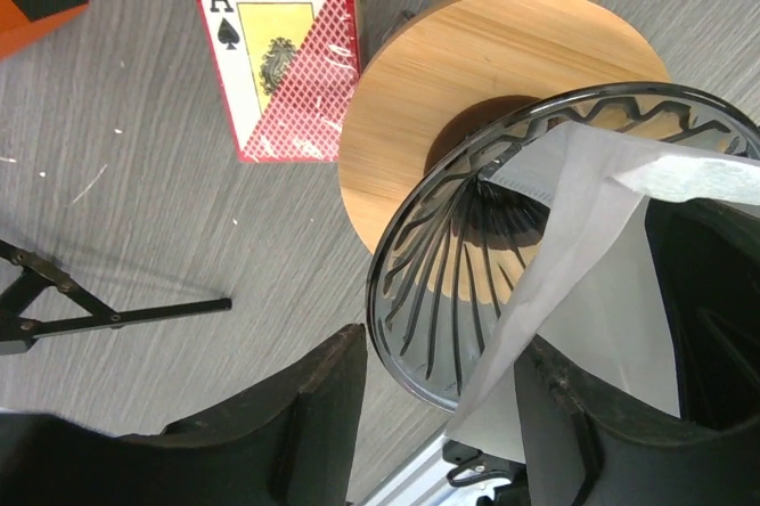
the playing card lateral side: Left
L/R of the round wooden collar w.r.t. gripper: Right
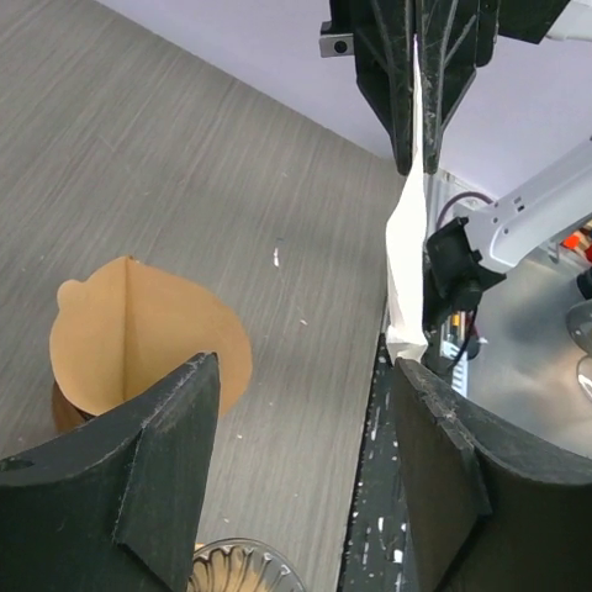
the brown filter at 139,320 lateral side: Left
